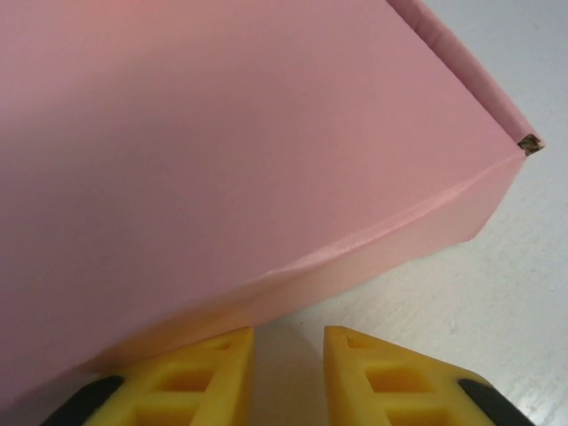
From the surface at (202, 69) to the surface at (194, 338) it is 0.066 metres.
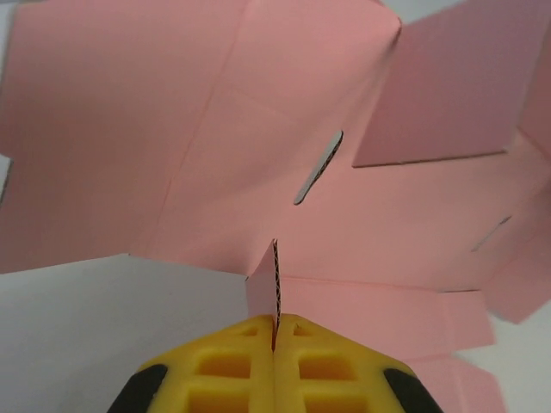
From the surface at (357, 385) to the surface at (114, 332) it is 0.177 metres.
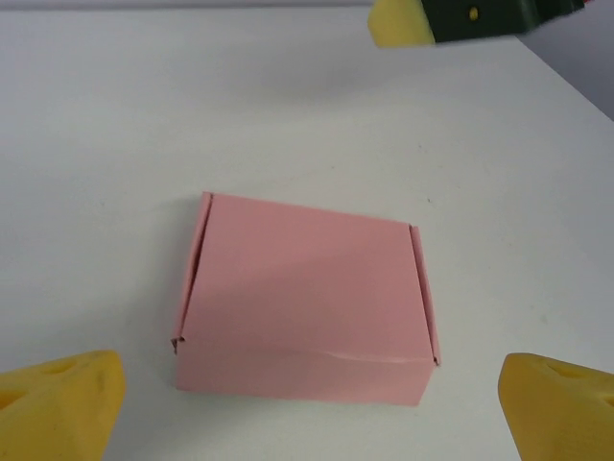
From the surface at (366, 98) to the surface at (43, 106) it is 0.309 metres.
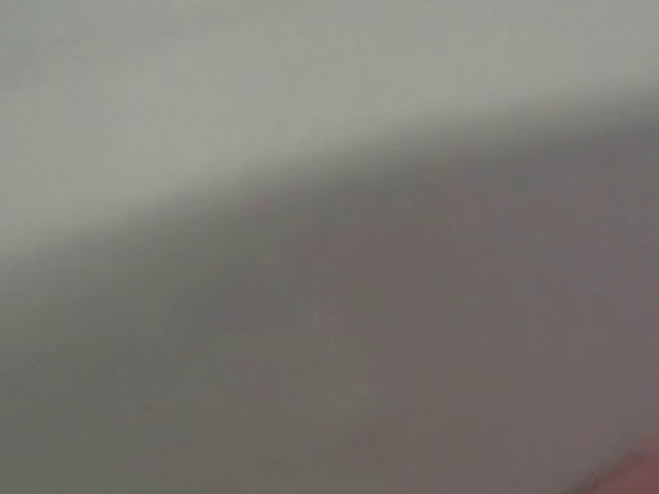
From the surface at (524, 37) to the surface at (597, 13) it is 0.033 metres.
